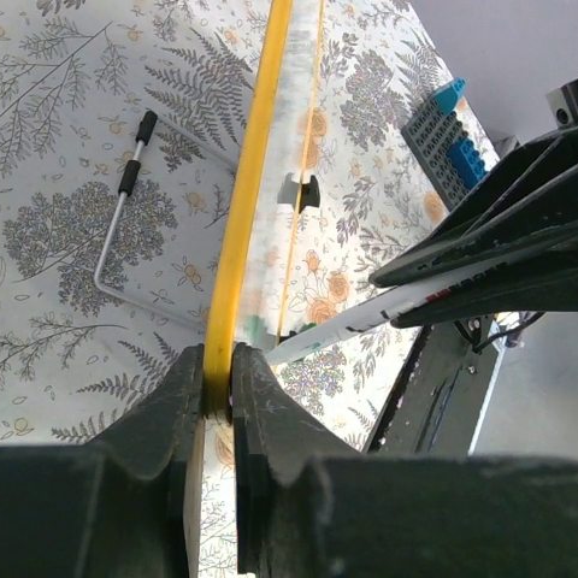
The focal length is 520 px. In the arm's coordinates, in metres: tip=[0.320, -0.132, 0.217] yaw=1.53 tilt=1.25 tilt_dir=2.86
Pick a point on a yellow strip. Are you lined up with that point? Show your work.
Yellow strip: pixel (260, 119)
Spot straight below the gripper: (31, 409)
Gap right in the image ≈ -0.008 m (as if seen from straight overhead; perspective puts the point's pixel right of the landing spot)
Gap up in the image ≈ 0.060 m
Image right, in the arm's axes = (cos(yaw), sin(yaw)) = (cos(1.53), sin(1.53)) = (0.041, 0.999)
Image up, in the arm's axes = (-sin(yaw), cos(yaw)) = (-0.999, 0.041)
Move = gap right × image right + gap up × image up = -0.008 × (0.041, 0.999) + 0.060 × (-0.999, 0.041) = (-0.060, -0.006) m
New position = tip + move = (0.320, -0.132) + (-0.060, -0.006) = (0.260, -0.138) m
Distance to move = √((-0.060)² + (-0.006)²) = 0.060 m
Lined up (within 0.02 m)? 0.060 ≥ 0.02, so no
